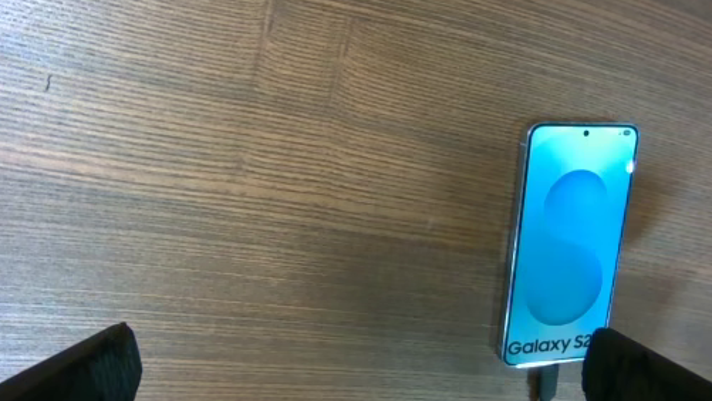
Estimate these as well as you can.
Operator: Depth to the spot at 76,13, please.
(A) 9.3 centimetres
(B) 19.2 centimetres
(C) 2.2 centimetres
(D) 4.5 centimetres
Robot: (B)
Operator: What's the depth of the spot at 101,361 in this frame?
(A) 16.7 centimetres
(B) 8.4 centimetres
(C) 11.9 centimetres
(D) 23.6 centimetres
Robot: (B)
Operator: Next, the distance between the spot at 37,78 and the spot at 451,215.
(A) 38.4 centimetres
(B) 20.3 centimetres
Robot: (B)
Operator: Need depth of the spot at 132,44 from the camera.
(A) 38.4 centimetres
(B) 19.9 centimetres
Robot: (B)
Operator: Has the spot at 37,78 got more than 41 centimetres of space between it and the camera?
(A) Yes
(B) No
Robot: (B)
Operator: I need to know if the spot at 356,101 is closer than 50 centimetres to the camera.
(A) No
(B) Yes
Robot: (B)
